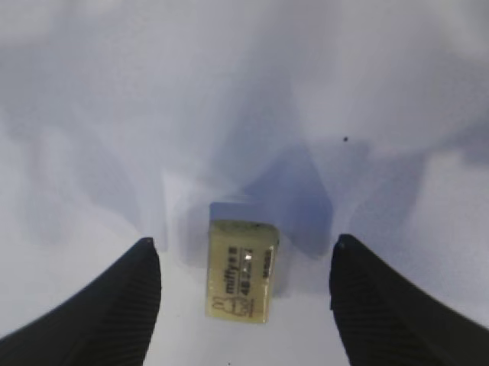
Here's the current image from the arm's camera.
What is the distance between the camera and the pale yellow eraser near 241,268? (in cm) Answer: 11.8 cm
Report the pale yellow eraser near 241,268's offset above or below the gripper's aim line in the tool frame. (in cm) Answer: 0.5 cm down
